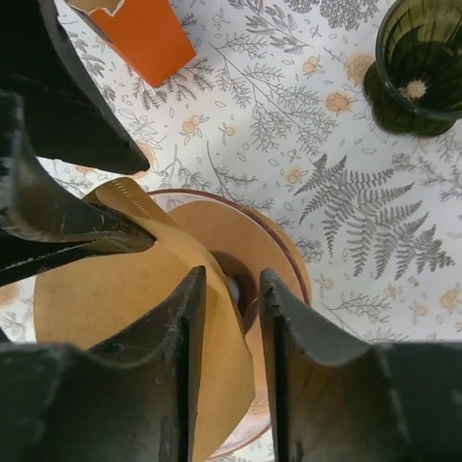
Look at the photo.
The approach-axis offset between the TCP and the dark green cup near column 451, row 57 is 9 inches.
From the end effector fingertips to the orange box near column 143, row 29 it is 10 inches.
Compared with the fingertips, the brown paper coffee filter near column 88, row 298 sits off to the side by 3 inches left.
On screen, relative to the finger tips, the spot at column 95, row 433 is lower.
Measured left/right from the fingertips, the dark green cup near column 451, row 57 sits 7 inches right.
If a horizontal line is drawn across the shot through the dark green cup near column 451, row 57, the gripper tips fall below it.
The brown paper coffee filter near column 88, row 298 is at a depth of 7 inches.
